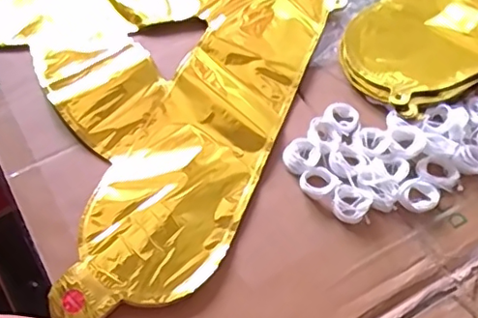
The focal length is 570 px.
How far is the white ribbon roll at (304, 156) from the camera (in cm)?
44.7
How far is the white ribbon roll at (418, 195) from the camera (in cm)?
42.6
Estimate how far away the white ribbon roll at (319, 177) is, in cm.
43.3
